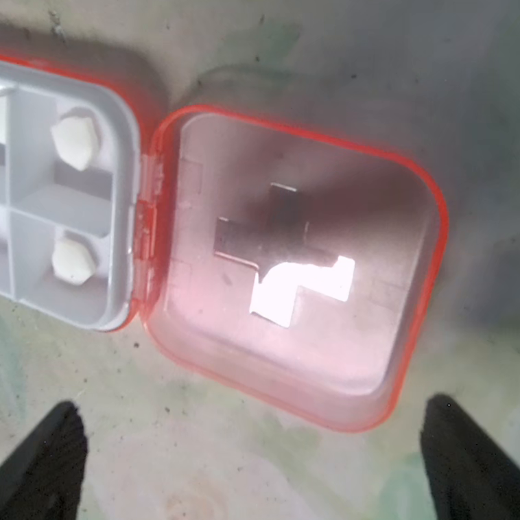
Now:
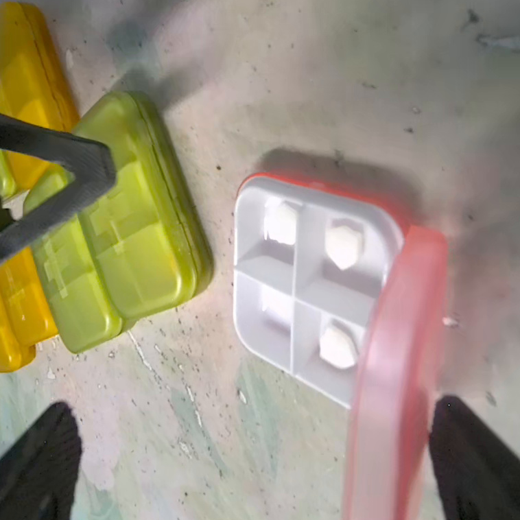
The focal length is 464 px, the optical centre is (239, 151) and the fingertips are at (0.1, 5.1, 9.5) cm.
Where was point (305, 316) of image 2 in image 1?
[30, 230]
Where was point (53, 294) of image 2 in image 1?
out of view
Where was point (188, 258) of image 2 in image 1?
out of view
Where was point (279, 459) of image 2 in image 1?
[26, 397]
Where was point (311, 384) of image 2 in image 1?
[38, 307]
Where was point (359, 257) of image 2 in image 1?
[96, 155]
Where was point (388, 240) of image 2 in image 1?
[122, 130]
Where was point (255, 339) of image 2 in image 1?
out of view
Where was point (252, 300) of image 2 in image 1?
out of view
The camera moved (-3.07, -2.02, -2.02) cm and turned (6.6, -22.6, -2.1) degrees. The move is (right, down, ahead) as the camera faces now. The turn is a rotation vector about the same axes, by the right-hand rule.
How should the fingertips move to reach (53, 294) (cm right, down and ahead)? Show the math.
Same point in image 1: out of view, so can't triangulate
Depth by eye ≈ 27.8 cm
Right of the camera ≈ -11.2 cm
Down from the camera ≈ 8.0 cm
From the fingertips = (right, down, depth) − fingertips = (-11.2, 8.0, 27.8) − (0.1, 5.1, 9.5) = (-11.3, 2.9, 18.3) cm
Between the fingers? no
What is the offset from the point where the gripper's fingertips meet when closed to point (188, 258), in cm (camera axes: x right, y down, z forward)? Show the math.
Same point in image 1: out of view, so can't triangulate
Depth by eye ≈ 20.3 cm
Right of the camera ≈ -2.2 cm
Down from the camera ≈ 4.4 cm
From the fingertips = (right, down, depth) − fingertips = (-2.2, 4.4, 20.3) − (0.1, 5.1, 9.5) = (-2.3, -0.7, 10.8) cm
Between the fingers? no
